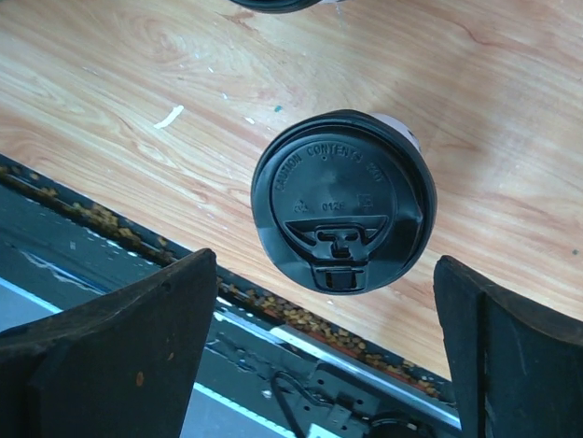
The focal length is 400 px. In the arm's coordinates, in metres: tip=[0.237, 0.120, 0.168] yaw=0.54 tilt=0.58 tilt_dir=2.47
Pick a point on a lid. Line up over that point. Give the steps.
Lid: at (342, 186)
Where the gripper would land: (346, 223)
Error right in the picture ≈ -0.002 m
Error up in the picture ≈ 0.019 m
Picture right, in the arm's axes = (cos(yaw), sin(yaw)) = (cos(0.54), sin(0.54)) = (0.858, 0.514)
Picture up, in the arm's axes = (-sin(yaw), cos(yaw)) = (-0.514, 0.858)
Move = error right × picture right + error up × picture up = -0.002 × (0.858, 0.514) + 0.019 × (-0.514, 0.858) = (-0.011, 0.015) m
Target = tip + move = (0.237, 0.120) + (-0.011, 0.015) = (0.226, 0.135) m
Distance to move = √((-0.011)² + 0.015²) = 0.019 m
Lined up before the move (within 0.02 m)? 0.019 < 0.02, so yes
